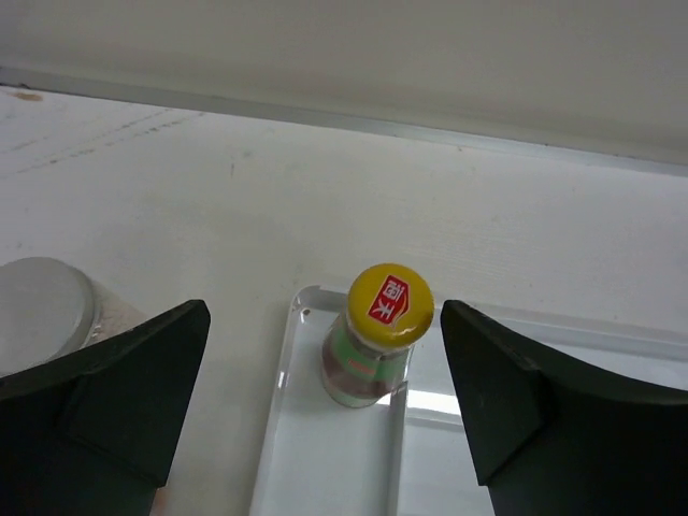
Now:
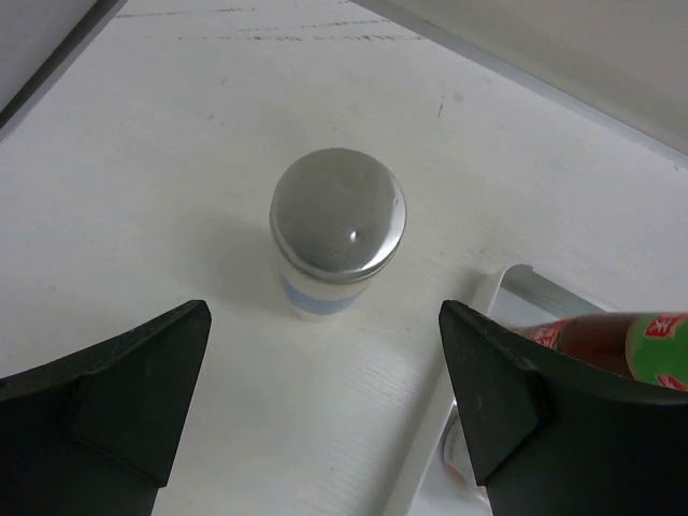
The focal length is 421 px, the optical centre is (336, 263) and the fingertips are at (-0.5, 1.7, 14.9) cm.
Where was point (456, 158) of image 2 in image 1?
[253, 207]
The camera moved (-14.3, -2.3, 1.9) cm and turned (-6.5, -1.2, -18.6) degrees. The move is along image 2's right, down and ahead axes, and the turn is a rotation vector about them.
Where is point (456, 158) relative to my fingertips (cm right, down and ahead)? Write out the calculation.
Match in image 1: (253, 207)
Lens distortion: small
Corrected for the turn = (253, 207) rotated by (6.5, 1.2, 18.6) degrees = (290, 136)
Disparity in x = 290 - 456 = -166 px
Pixels from centre = 290 - 336 = -46 px
Depth = (focal length * move right - pixels from centre * move ahead) / disparity = (421 * (-14.3) - (-46) * 1.9) / (-166) = (-6020.3 - (-87.4)) / (-166) = -5932.9 / (-166) = 35.7 cm
Right of the camera: about 10.3 cm
Down from the camera: about -9.0 cm
Offset = (right, down, depth) - fingertips = (10.3, -9.0, 35.7) - (-0.5, 1.7, 14.9) = (10.8, -10.7, 20.8) cm
Is that point where the fingertips would close? no
